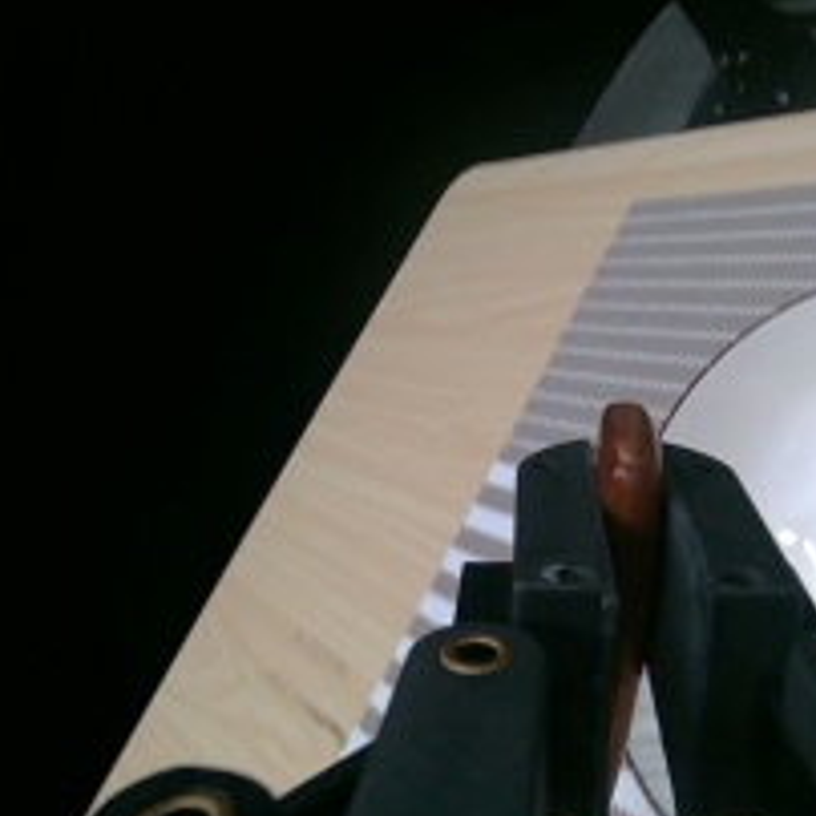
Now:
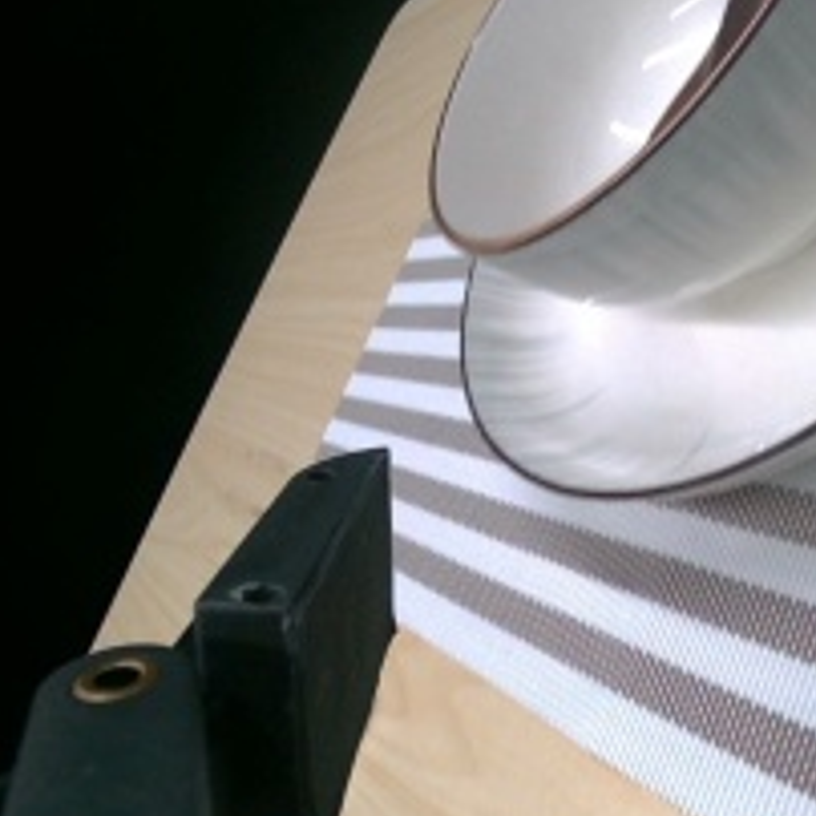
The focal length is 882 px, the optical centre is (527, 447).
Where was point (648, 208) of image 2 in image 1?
out of view
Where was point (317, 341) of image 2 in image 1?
[377, 533]
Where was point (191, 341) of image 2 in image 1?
[173, 417]
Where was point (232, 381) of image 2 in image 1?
[268, 538]
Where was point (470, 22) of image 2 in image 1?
[549, 229]
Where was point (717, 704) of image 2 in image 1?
out of view
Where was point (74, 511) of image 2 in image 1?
[35, 586]
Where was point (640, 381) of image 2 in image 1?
hidden
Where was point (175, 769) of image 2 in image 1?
on the gripper
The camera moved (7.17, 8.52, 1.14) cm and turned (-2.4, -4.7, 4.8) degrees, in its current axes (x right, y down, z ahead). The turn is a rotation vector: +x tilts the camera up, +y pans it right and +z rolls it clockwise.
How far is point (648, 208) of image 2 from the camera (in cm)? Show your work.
Match in image 1: out of view, so can't triangulate
Estimated depth ≈ 15.7 cm
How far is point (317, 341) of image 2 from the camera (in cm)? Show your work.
Match in image 1: (377, 533)
Lens distortion: small
Without the rotation = (377, 533) rotated by (2.4, 4.7, -4.8) degrees = (457, 504)
Disparity in y = 504 - 341 = 163 px
Pixels from centre = 504 - 447 = 57 px
Depth = (focal length * move down - pixels from centre * move ahead) / disparity = (882 * 8.52 - 57 * 1.14) / 163 = (7514.64 - 64.98) / 163 = 7449.66 / 163 = 45.7 cm
